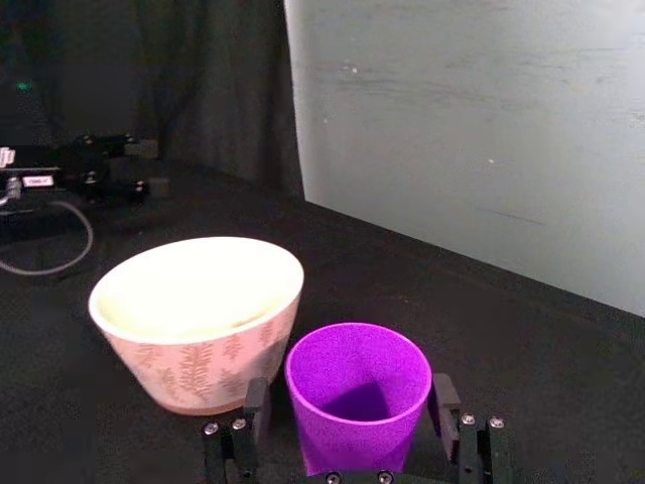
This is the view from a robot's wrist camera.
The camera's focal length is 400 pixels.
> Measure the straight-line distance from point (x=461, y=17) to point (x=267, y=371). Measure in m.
about 0.654 metres
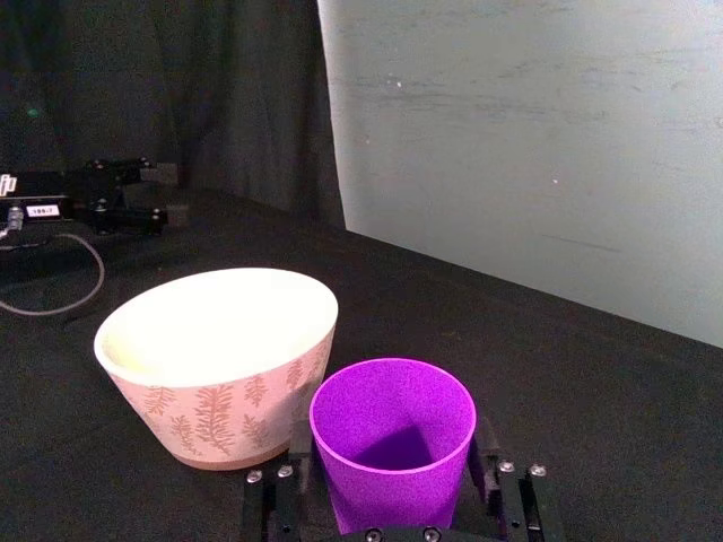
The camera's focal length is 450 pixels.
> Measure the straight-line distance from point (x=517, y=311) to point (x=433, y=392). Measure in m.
about 0.261 metres
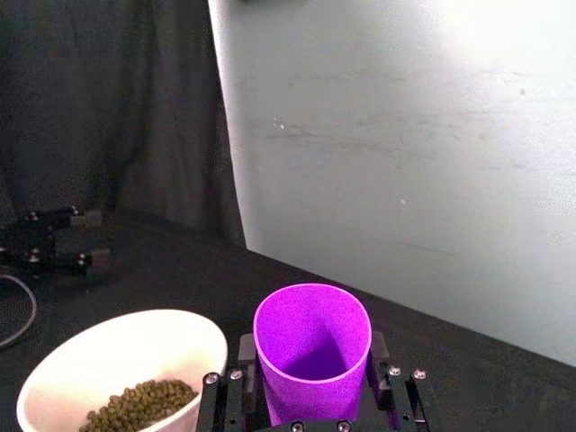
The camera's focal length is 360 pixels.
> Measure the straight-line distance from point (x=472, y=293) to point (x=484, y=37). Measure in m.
about 0.444 metres
